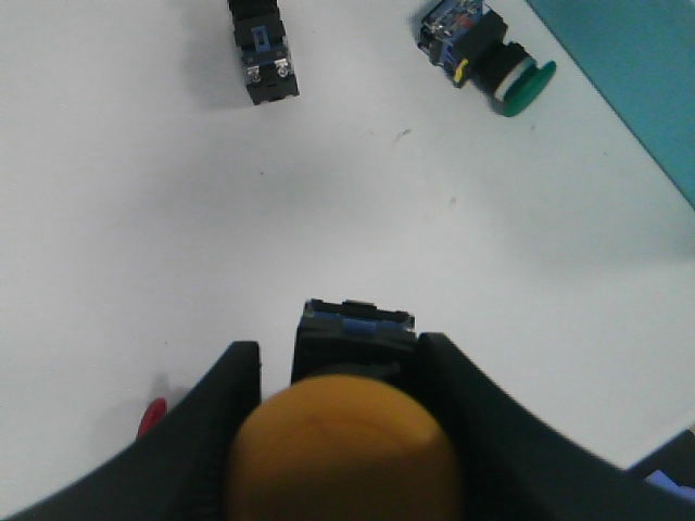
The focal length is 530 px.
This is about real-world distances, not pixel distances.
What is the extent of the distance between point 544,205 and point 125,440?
0.274 m

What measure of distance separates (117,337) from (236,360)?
0.774ft

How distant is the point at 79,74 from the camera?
0.334 meters

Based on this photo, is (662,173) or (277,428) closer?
(277,428)

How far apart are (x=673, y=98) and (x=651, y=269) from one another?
0.097 metres

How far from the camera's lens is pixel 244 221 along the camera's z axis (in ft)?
1.045

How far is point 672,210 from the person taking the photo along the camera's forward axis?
31.3 centimetres

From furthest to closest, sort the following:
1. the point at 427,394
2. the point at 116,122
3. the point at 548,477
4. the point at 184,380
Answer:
the point at 116,122 > the point at 184,380 > the point at 427,394 > the point at 548,477

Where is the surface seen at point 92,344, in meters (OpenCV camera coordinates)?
(-0.145, 0.062, 0.306)

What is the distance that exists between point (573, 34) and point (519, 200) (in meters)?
0.101

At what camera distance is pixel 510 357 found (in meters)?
0.302

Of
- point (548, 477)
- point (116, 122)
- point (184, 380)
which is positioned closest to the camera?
point (548, 477)

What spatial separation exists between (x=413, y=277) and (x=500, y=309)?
5.3 centimetres

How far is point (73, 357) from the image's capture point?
0.304 m

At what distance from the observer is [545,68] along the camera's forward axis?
294 millimetres

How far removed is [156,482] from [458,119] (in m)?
0.295

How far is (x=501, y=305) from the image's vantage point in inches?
12.10

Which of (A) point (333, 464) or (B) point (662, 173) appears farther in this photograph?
(B) point (662, 173)

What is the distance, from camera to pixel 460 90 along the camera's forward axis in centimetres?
32.9

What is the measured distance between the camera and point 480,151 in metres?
0.323

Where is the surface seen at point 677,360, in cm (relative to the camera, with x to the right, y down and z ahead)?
(18.4, 6.9, 30.0)

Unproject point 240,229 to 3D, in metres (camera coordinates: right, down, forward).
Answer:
(-0.064, -0.004, 0.318)

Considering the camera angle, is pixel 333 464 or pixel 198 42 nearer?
pixel 333 464
